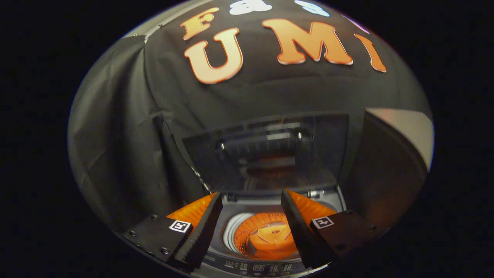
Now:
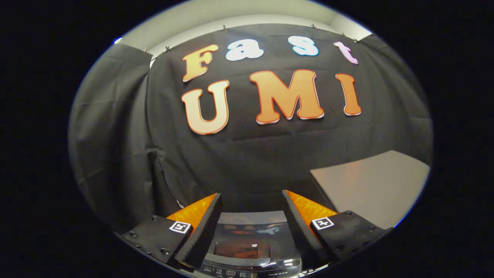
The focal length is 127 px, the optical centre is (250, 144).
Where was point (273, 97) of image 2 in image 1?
[294, 39]
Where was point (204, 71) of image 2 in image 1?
[207, 27]
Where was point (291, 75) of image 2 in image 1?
[309, 24]
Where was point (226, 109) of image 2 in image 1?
[239, 52]
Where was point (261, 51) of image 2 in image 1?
[269, 6]
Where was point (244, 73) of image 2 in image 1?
[254, 21]
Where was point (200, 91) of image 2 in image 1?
[205, 42]
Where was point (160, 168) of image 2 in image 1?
[169, 131]
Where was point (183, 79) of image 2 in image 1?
[184, 38]
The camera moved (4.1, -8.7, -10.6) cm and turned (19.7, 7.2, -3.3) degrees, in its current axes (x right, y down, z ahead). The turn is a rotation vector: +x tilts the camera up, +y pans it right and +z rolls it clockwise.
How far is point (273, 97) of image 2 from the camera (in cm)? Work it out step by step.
In image 1: (294, 39)
Lens distortion: too large to triangulate
Depth by eye ≈ 61.5 cm
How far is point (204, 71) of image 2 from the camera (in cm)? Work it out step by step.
In image 1: (207, 27)
Lens distortion: too large to triangulate
Depth by eye ≈ 66.1 cm
